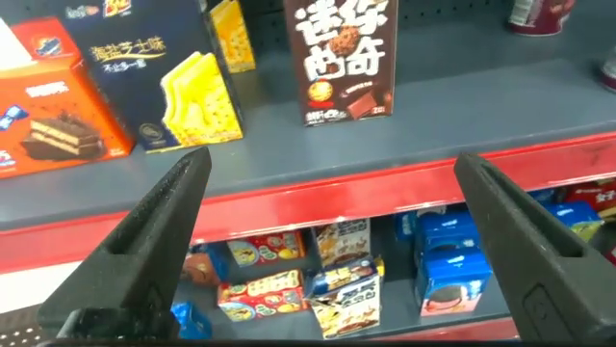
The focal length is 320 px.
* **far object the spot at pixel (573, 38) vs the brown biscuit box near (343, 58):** The spot at pixel (573, 38).
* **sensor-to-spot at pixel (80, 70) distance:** 27.5cm.
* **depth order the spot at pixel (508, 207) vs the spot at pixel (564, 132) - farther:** The spot at pixel (564, 132).
